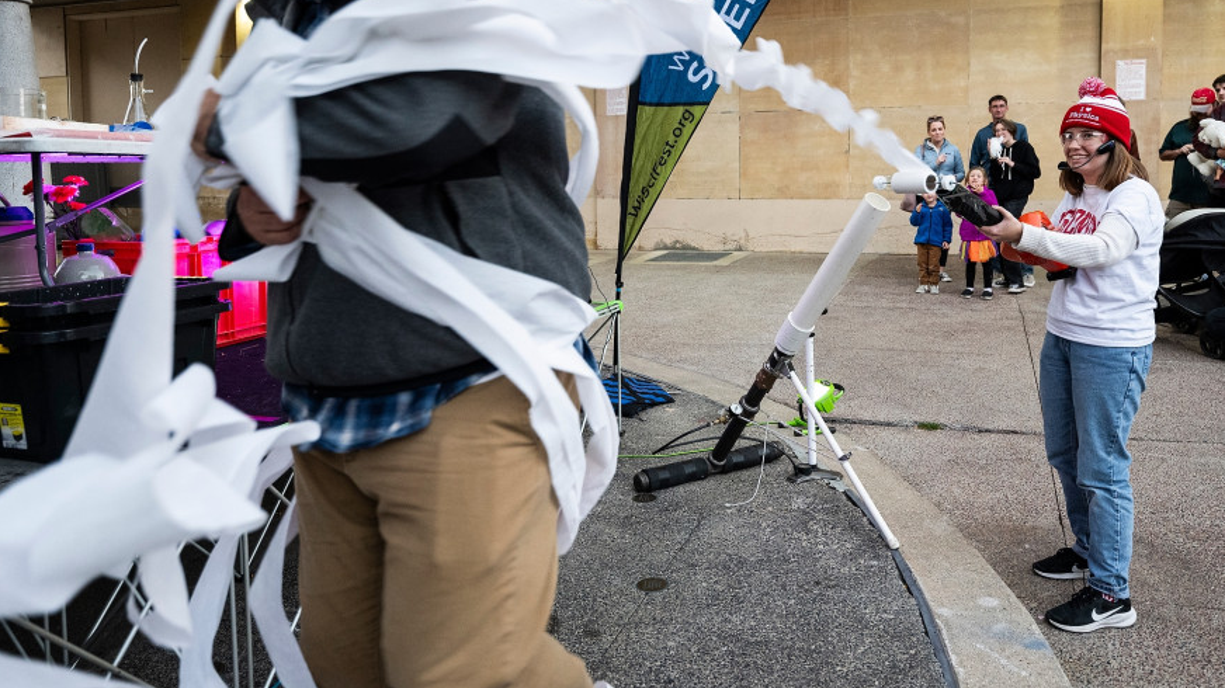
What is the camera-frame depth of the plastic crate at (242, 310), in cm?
413.3
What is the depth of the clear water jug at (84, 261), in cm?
383.2
